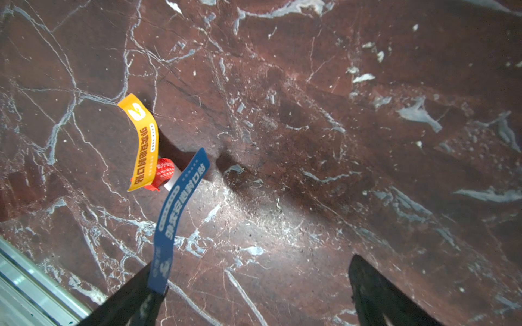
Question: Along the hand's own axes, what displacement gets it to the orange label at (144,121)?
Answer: 9.6 cm left, 4.6 cm up and 8.9 cm forward.

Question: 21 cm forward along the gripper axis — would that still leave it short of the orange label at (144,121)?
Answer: No.

